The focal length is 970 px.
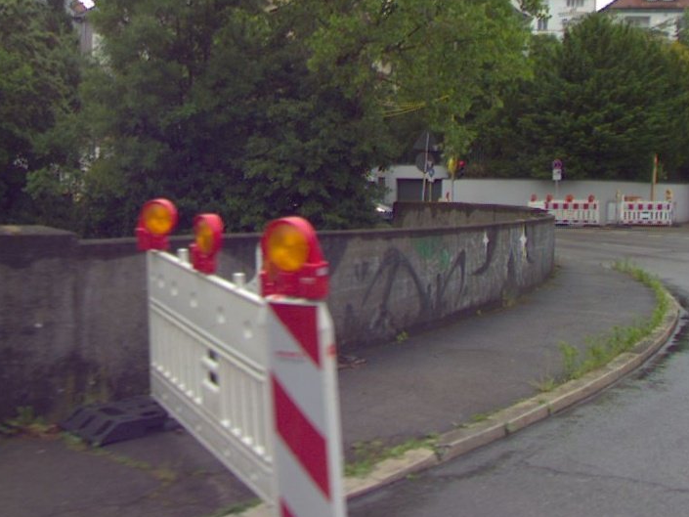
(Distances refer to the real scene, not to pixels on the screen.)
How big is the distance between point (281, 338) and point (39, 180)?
2718 centimetres

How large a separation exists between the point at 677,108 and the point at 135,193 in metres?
27.9

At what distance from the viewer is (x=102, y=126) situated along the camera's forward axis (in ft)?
101

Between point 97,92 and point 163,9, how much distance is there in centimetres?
333

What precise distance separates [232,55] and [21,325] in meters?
26.2

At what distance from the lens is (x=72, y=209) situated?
1424 inches

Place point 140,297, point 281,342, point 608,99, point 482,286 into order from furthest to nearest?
point 608,99
point 482,286
point 281,342
point 140,297

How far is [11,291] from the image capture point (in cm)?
536

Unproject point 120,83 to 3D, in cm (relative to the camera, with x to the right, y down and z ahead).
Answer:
(-702, -531, 2985)

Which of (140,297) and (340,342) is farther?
(340,342)

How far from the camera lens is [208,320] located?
5023 millimetres

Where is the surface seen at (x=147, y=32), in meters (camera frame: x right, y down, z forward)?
(-5.90, -6.55, 28.53)

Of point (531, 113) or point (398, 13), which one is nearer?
point (398, 13)

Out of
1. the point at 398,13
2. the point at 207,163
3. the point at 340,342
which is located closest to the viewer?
the point at 340,342

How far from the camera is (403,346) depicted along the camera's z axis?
9.06 metres

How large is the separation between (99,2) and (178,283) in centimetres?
3217

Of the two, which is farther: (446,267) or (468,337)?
(446,267)

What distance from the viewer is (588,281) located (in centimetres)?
1646

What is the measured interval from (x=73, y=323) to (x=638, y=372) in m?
5.68

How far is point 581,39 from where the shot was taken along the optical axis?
4695 centimetres

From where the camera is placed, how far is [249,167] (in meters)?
30.3

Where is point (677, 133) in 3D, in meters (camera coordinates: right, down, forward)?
(14.68, -5.54, 47.86)

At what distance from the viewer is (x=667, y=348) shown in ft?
35.0
